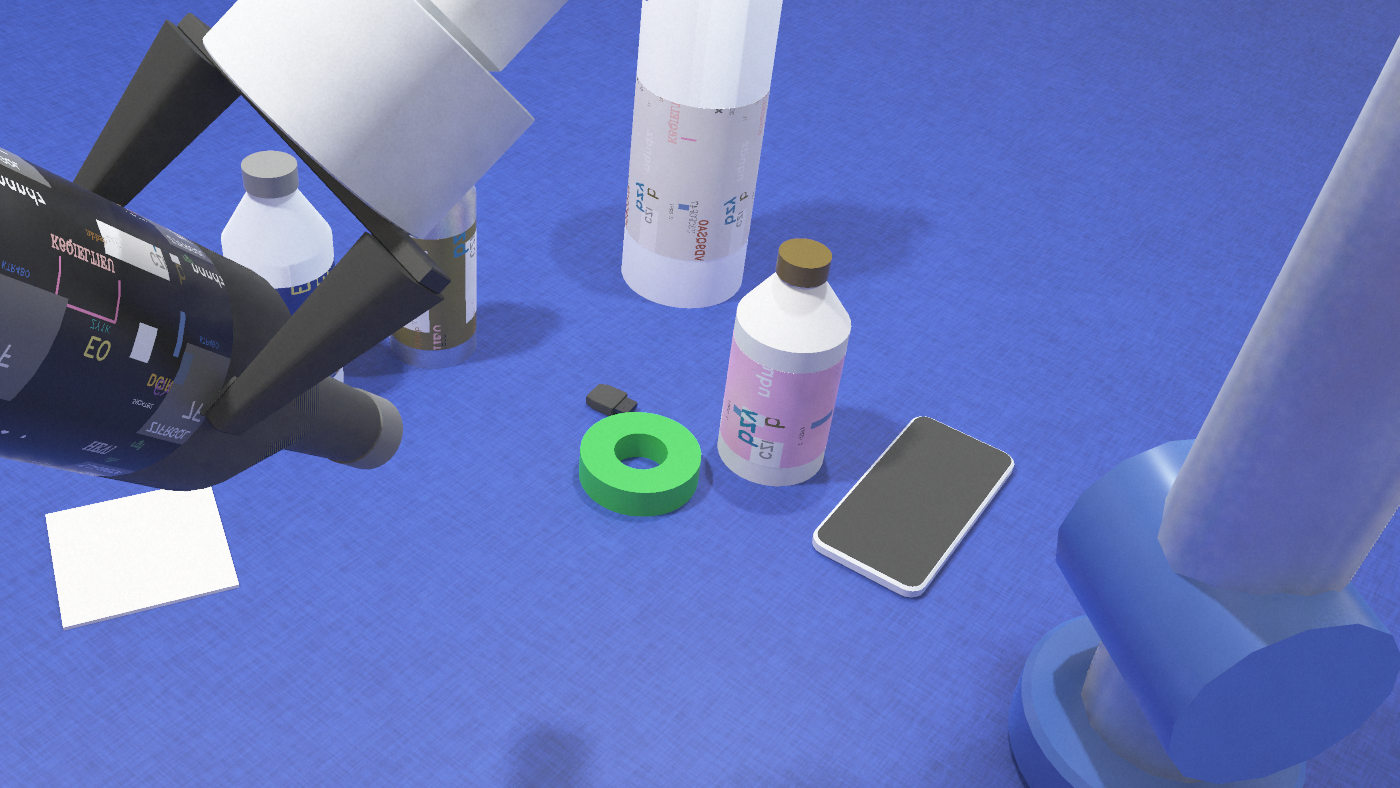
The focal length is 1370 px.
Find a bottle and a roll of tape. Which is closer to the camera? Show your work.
Bottle: pixel (145, 348), depth ≈ 36.1 cm
Roll of tape: pixel (634, 483), depth ≈ 79.0 cm
Comparison: 36.1 < 79.0
Answer: bottle
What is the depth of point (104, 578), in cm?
71.8
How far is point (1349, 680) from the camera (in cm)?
58.4
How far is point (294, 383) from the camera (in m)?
0.387
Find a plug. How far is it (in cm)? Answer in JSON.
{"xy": [610, 400], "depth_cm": 86.3}
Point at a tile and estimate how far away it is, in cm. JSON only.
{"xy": [138, 554], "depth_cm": 73.3}
